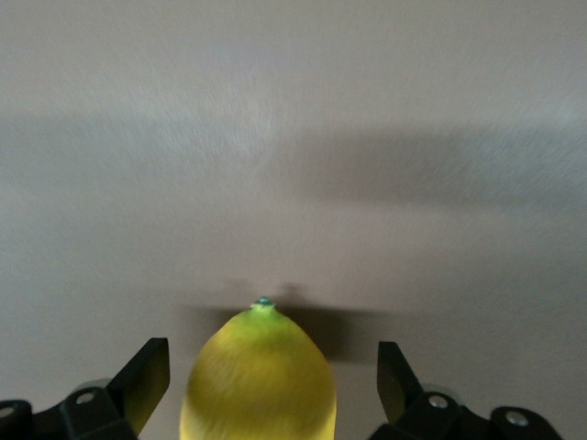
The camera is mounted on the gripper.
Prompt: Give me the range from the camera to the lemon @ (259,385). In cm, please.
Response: Approx. 12.5 cm

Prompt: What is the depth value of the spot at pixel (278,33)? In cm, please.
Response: Approx. 14.5 cm

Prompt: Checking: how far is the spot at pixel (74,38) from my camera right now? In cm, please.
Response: Approx. 15.4 cm

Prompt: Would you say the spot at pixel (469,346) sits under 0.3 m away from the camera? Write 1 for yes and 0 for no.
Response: 1

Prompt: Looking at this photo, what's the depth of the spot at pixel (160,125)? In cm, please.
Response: Approx. 15.8 cm

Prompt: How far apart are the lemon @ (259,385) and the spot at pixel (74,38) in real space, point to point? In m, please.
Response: Approx. 0.164 m

